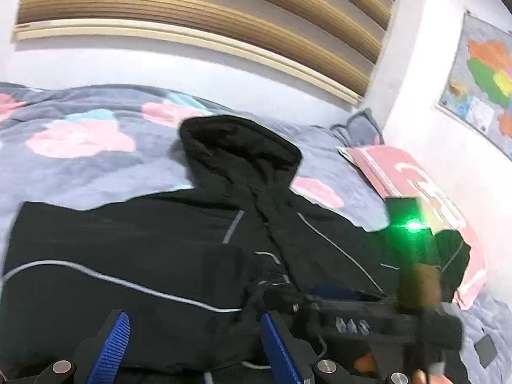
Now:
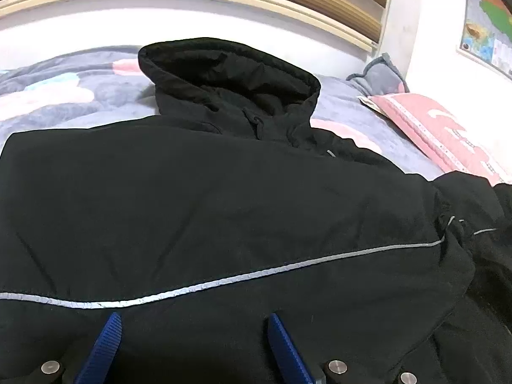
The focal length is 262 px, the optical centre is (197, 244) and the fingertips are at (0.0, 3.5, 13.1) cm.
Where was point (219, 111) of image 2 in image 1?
[234, 184]
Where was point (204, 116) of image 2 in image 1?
[223, 188]
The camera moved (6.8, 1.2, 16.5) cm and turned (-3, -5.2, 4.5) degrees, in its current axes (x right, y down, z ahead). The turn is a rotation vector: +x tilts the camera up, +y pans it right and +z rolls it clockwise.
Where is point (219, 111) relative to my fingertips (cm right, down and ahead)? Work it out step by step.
In image 1: (234, 184)
Lens distortion: too large to triangulate
Depth ≈ 25.7 cm
Right of the camera ≈ 2.3 cm
Down from the camera ≈ -14.4 cm
From the fingertips = (right, down, depth) − fingertips = (2.3, -14.4, 25.7) − (0.0, 3.5, 13.1) = (2.3, -17.9, 12.6) cm
Would closing now pinch that exact spot? no
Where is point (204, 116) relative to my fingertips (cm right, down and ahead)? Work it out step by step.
In image 1: (223, 188)
Lens distortion: too large to triangulate
Depth ≈ 24.6 cm
Right of the camera ≈ 0.6 cm
Down from the camera ≈ -13.2 cm
From the fingertips = (right, down, depth) − fingertips = (0.6, -13.2, 24.6) − (0.0, 3.5, 13.1) = (0.6, -16.7, 11.5) cm
Would closing now pinch that exact spot? no
